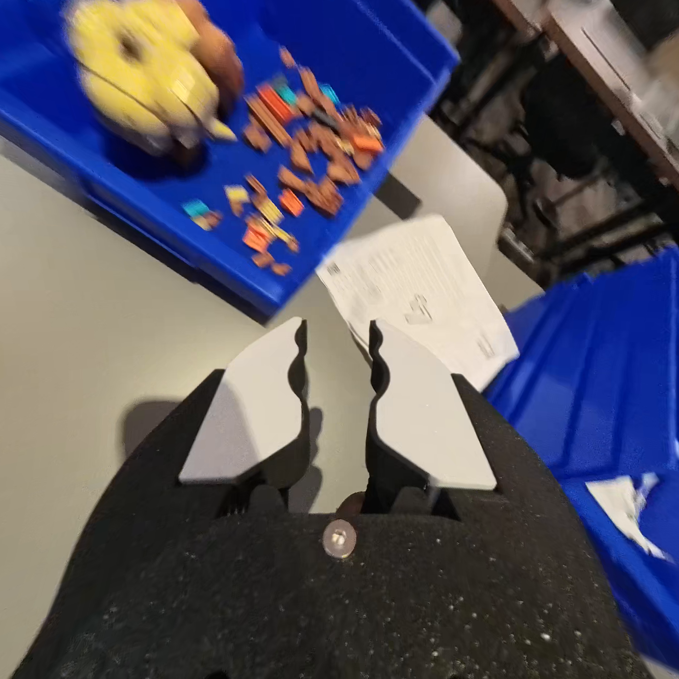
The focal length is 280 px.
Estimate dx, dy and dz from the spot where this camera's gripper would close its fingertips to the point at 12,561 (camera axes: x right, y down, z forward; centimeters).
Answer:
(-17.6, 12.8, 0.9)

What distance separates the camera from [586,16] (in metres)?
1.101

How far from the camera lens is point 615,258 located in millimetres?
2135

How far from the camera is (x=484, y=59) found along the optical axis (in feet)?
4.652

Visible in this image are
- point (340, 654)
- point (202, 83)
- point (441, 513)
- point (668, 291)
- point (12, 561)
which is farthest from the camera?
point (668, 291)

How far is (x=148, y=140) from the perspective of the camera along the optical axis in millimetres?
190

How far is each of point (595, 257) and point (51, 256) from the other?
254.5 centimetres

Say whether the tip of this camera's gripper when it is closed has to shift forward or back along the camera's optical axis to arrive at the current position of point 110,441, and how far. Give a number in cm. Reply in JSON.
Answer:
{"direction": "forward", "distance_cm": 3.7}

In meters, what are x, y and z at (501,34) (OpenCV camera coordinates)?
(0.740, -1.394, 1.300)

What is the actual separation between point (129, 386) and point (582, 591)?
0.762 ft

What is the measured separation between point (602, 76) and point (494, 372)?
1417mm

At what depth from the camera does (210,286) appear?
0.747 ft

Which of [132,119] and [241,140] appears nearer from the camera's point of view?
[132,119]

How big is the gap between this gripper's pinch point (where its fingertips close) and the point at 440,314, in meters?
0.197

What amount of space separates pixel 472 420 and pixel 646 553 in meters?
0.349

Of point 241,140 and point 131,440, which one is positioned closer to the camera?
point 131,440

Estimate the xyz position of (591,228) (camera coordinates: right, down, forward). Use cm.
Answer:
(149.8, -65.8, 169.6)

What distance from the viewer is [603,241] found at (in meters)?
2.245

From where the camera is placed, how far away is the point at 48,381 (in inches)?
6.93

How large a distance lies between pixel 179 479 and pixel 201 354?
167 millimetres

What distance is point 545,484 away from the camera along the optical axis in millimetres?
64

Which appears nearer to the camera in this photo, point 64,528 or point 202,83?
point 64,528

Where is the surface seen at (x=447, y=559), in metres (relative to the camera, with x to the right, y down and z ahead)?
(0.018, 0.037, 0.048)

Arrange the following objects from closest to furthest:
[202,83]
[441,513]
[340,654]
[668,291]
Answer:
[340,654], [441,513], [202,83], [668,291]

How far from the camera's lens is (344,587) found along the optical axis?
0.044 metres

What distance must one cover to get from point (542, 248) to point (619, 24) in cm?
105.9

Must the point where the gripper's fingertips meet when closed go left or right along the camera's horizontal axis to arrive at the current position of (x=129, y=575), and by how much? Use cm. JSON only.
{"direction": "left", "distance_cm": 3.5}
